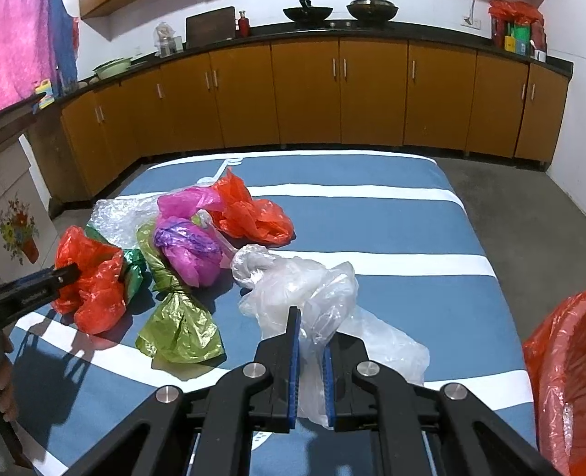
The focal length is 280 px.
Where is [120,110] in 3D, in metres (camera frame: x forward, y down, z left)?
(1.591, -0.906, 1.237)

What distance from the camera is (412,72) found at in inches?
49.64

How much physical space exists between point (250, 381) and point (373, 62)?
1.623 metres

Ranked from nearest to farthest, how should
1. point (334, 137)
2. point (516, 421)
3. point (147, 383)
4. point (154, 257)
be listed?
1. point (516, 421)
2. point (147, 383)
3. point (154, 257)
4. point (334, 137)

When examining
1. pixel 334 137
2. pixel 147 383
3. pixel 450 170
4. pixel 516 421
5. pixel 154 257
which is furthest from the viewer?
pixel 334 137

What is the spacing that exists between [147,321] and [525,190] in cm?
182.0

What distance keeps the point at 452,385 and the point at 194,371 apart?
0.586ft

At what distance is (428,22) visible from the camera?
1393 millimetres

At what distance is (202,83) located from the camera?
58.79 inches

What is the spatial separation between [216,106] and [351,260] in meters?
1.660

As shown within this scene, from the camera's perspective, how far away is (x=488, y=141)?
1387 millimetres

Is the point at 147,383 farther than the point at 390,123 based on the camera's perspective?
No

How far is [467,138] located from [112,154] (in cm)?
232.2

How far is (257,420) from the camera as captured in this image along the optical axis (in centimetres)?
6.4

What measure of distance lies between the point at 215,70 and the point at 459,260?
1692 mm

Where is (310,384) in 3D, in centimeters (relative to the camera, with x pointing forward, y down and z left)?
(10.6, 6.1, -0.7)

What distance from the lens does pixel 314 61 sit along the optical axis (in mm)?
1335

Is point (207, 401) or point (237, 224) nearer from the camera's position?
point (207, 401)

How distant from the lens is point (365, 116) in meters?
1.493

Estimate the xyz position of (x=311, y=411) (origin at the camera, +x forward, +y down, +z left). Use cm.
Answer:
(10.8, 7.6, -0.7)

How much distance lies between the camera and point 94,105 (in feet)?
4.429

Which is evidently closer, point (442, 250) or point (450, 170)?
point (442, 250)

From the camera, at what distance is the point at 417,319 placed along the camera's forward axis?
7.86 inches
